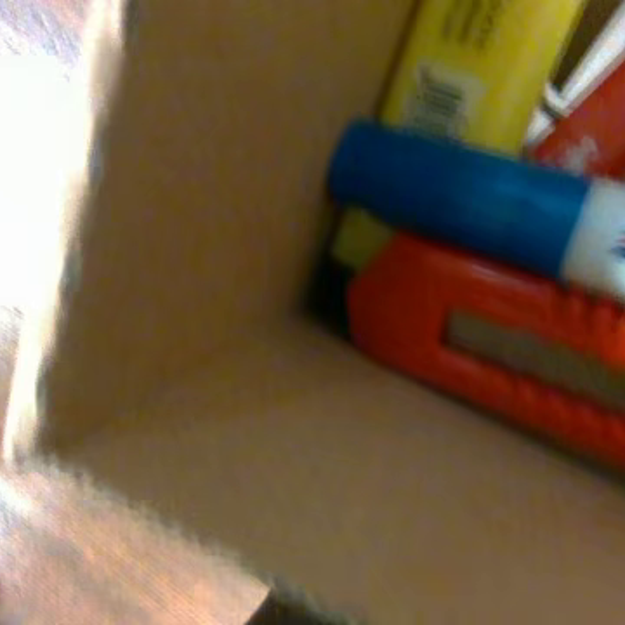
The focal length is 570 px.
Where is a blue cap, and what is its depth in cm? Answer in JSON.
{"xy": [455, 193], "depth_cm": 8.4}
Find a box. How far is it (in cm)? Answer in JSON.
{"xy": [379, 497], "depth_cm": 6.7}
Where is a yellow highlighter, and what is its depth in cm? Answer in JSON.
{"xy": [474, 105], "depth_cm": 9.5}
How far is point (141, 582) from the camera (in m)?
0.18
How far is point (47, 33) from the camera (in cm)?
14.8
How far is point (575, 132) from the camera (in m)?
0.10
